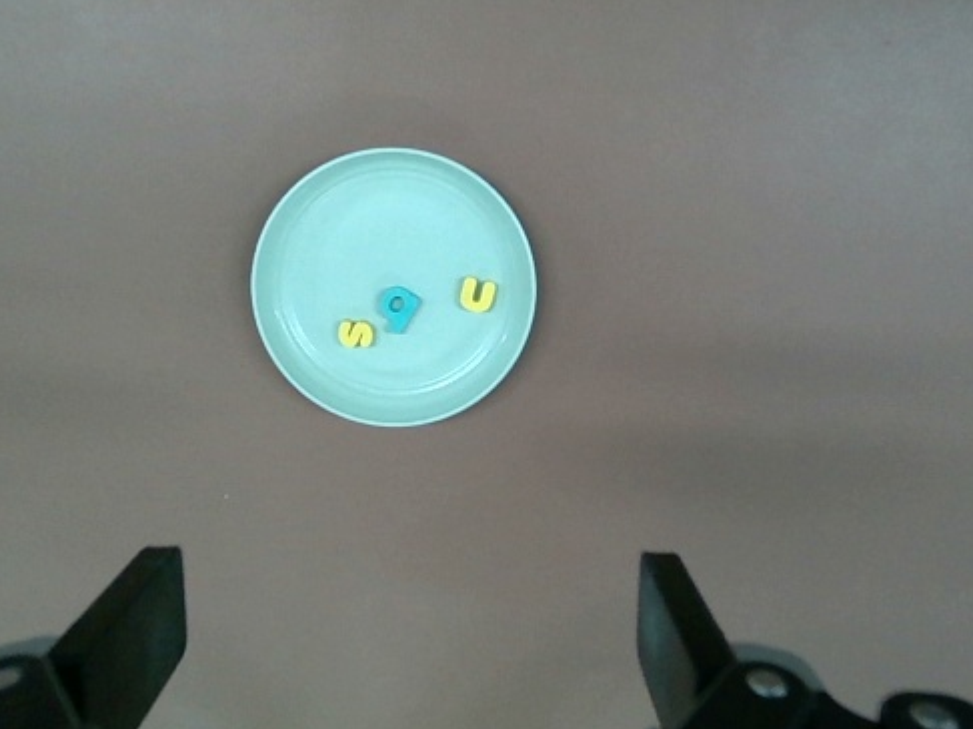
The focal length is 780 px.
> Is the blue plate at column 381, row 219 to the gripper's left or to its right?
left
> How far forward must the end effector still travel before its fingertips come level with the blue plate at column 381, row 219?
roughly 15.7 in
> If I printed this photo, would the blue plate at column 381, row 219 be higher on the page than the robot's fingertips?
yes
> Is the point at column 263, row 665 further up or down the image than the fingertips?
down
